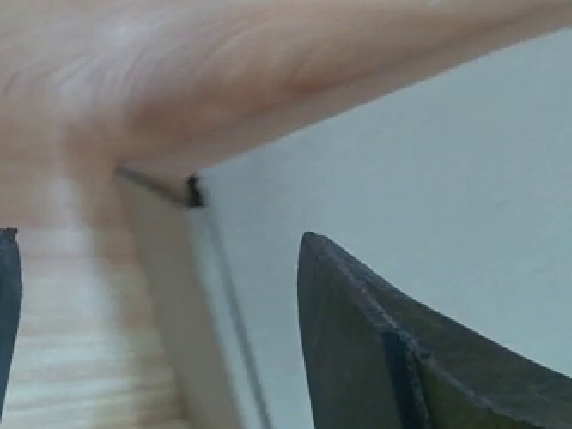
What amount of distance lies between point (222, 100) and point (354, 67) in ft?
0.160

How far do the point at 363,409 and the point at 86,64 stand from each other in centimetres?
12.9

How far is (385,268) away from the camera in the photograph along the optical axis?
0.662 feet

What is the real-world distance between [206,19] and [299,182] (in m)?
0.062

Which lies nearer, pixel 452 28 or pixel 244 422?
pixel 244 422

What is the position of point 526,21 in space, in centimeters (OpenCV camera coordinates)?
(8.0, -6.6, 26.3)

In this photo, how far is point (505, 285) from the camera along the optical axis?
0.739ft

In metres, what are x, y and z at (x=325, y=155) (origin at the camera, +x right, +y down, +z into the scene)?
(0.009, -0.015, 0.186)

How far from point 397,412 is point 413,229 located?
11.6 cm

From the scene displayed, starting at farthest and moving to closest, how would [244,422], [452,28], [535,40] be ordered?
[452,28], [535,40], [244,422]

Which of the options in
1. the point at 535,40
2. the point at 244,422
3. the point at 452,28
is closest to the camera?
the point at 244,422

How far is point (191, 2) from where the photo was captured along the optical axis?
208 mm

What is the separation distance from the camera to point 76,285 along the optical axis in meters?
0.209

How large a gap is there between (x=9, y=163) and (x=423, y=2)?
14.6cm

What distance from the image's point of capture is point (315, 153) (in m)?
0.184

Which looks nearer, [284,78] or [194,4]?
[194,4]

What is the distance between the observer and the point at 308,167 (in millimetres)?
184

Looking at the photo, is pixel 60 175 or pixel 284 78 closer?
pixel 60 175

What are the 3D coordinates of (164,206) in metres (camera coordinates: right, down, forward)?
(-0.031, -0.002, 0.185)

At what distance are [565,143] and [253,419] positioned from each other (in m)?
0.119

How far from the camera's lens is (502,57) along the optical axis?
0.684 feet

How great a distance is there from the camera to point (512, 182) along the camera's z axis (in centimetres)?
21.9

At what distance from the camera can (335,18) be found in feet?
0.774
